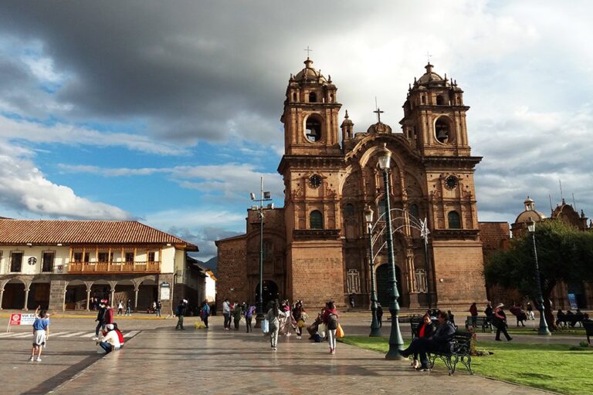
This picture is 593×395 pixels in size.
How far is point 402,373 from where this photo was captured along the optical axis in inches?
398

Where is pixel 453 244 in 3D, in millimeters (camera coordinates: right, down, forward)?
(13666, 4063, 41375)

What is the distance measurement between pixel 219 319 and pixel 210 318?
198 cm

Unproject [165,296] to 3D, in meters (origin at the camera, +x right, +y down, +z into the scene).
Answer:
(-10.81, 8.19, 39.28)

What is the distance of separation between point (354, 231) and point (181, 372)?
32492 millimetres

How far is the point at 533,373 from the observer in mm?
10023

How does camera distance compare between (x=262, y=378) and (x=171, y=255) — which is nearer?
(x=262, y=378)

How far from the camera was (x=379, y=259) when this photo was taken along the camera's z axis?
1625 inches

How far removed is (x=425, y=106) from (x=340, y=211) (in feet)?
42.0

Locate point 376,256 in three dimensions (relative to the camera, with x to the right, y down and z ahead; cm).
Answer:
(693, 513, 4128)

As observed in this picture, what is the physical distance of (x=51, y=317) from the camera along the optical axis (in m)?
33.5

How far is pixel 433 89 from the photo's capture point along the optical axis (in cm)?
4556

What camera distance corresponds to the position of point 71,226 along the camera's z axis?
142ft

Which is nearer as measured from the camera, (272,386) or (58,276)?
(272,386)

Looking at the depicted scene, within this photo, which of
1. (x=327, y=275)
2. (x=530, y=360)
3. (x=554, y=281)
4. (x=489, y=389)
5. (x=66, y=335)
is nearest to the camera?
(x=489, y=389)

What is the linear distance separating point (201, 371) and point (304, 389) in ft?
10.4

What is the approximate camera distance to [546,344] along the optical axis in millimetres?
16281

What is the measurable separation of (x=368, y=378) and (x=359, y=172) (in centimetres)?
3415

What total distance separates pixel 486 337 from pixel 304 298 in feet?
67.1

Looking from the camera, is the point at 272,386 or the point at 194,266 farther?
the point at 194,266

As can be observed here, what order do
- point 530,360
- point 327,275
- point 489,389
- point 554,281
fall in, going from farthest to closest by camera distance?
point 327,275 → point 554,281 → point 530,360 → point 489,389

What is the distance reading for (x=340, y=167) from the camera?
138 ft

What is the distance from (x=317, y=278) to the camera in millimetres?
39281
